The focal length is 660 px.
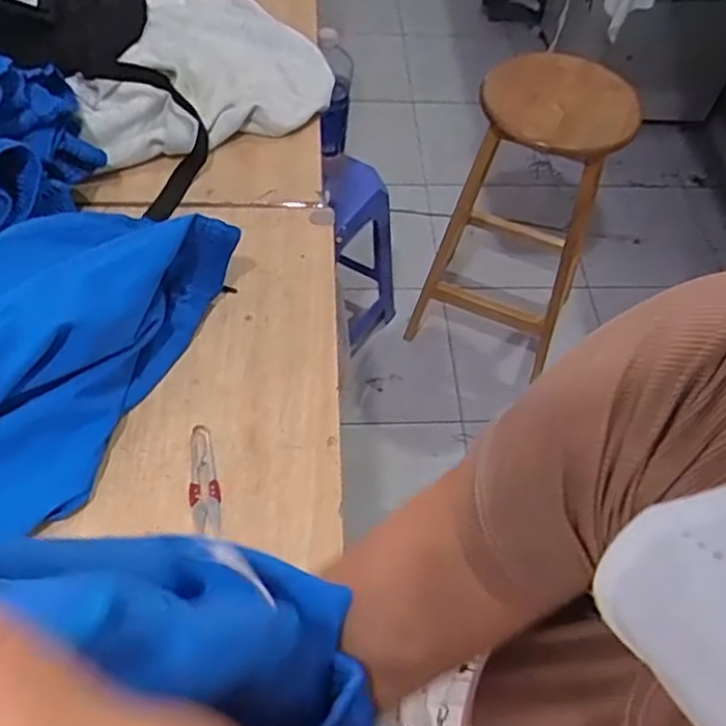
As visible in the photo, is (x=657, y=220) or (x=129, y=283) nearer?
(x=129, y=283)

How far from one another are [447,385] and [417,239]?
0.463 meters

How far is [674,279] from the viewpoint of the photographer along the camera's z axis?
1.729 metres

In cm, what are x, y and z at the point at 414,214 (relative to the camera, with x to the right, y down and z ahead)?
(14.2, -41.1, 182.4)

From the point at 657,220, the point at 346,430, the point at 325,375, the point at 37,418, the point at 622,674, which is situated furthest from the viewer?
the point at 657,220

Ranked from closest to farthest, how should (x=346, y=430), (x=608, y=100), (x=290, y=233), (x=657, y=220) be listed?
1. (x=290, y=233)
2. (x=608, y=100)
3. (x=346, y=430)
4. (x=657, y=220)

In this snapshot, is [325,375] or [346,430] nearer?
[325,375]

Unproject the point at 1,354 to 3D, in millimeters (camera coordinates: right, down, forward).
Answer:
(-291, -7, 531)

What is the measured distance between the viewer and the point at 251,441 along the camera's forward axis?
606mm

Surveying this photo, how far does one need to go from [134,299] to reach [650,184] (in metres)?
1.692

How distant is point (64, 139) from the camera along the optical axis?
69.3 cm

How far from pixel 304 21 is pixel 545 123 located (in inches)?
17.32

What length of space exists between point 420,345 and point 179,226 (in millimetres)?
1056

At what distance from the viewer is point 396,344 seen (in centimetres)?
159.7

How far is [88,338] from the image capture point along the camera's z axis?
55.6 cm

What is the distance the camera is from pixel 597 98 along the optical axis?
1160 millimetres

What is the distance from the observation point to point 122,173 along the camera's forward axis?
30.47 inches

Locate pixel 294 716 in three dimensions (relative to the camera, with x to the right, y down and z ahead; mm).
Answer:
(-24, 122, 227)

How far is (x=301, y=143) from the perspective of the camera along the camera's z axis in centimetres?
81.7

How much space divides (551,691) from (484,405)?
54.03 inches

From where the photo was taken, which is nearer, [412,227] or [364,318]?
[364,318]

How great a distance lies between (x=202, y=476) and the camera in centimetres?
57.9

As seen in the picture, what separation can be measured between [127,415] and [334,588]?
384mm
